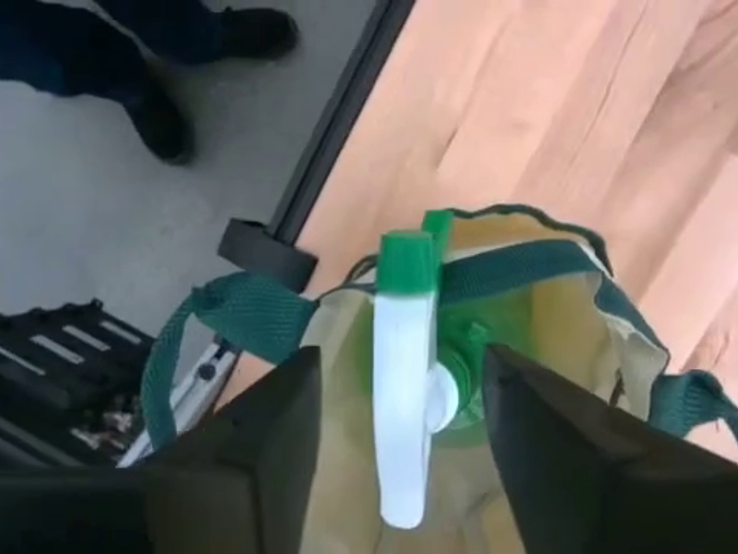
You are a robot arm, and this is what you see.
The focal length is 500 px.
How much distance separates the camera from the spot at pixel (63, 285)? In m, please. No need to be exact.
1.23

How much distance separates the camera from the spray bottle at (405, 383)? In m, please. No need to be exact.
0.12

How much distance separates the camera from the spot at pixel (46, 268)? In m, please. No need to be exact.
1.23

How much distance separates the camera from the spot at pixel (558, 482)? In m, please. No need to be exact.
0.07

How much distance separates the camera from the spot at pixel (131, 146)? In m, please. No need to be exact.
1.19

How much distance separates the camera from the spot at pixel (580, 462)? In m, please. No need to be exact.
0.07

